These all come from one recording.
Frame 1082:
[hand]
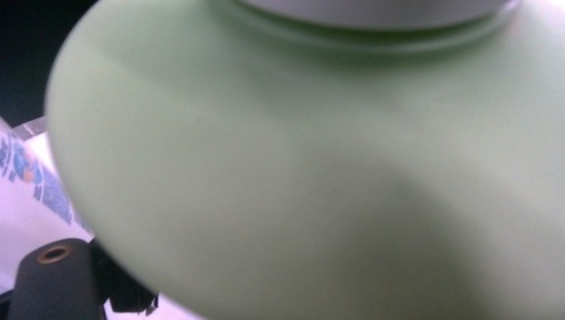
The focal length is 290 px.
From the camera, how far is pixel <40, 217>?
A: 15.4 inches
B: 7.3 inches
B
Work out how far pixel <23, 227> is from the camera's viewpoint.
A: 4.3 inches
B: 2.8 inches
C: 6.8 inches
C
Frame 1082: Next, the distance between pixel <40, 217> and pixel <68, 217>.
1.2 inches
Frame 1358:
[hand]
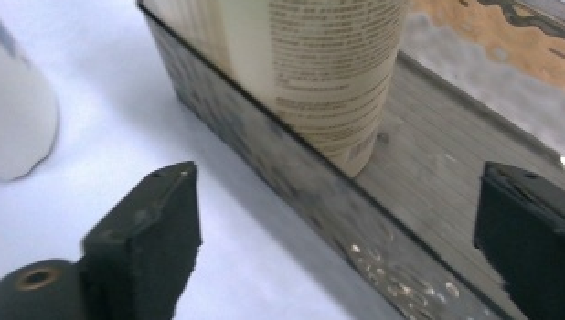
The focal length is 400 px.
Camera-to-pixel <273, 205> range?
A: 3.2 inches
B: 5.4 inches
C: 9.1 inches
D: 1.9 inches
C
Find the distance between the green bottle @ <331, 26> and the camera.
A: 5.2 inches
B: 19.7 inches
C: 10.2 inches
A
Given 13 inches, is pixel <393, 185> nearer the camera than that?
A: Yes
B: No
A
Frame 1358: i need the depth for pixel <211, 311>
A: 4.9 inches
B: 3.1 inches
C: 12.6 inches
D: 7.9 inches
D
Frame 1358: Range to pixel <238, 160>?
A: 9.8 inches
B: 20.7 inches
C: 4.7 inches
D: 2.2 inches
A
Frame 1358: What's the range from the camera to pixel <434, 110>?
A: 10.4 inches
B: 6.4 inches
A
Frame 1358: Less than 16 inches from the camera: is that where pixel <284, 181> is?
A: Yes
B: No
A
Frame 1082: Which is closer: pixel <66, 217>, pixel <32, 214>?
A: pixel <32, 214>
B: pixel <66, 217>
A
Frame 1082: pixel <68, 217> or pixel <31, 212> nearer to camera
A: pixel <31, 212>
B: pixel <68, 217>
A
